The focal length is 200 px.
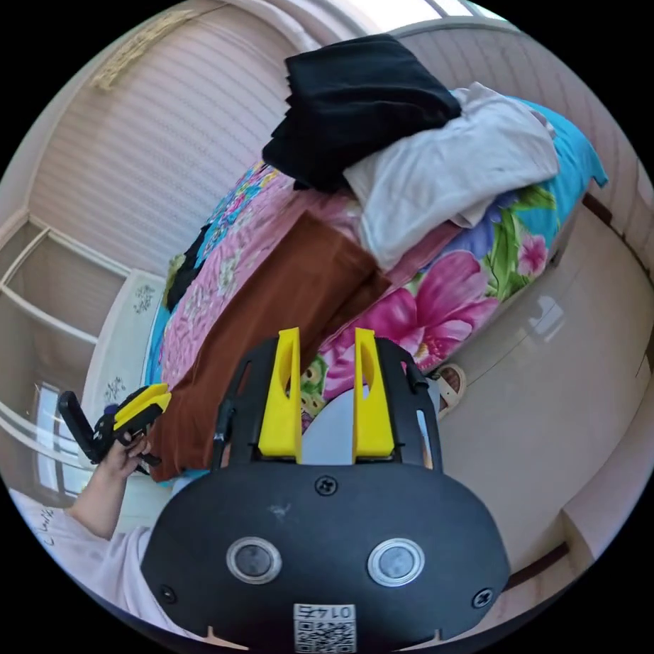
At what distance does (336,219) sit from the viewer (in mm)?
378

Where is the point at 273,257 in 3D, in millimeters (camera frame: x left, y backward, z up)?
(117, -406, 151)

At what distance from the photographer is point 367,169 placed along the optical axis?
308 mm

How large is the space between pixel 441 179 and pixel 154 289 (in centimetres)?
259.8

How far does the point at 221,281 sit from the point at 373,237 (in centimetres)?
60.6

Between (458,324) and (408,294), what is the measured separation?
0.089m

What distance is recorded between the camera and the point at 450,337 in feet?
0.852

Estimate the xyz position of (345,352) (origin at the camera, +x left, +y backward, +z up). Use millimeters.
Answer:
(-29, -301, -39)

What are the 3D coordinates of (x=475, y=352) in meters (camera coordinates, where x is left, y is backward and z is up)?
(-0.615, -0.678, -0.103)

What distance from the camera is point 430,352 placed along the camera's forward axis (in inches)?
11.03

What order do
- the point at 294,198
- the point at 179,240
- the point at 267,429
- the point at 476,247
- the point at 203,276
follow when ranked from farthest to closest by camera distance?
the point at 179,240
the point at 203,276
the point at 294,198
the point at 476,247
the point at 267,429

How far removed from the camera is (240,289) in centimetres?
44.5

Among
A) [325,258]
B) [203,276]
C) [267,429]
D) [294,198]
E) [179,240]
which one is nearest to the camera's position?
[267,429]

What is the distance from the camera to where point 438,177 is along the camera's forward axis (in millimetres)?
196

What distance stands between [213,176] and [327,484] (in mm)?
2251

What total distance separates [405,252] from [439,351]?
15.6cm

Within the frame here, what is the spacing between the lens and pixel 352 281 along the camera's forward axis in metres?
0.294

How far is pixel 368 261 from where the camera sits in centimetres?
27.8

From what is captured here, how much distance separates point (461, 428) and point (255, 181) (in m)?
1.697

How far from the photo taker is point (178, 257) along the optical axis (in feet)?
4.450

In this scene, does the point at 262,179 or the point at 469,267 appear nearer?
the point at 469,267

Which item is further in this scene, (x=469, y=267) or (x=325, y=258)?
(x=325, y=258)
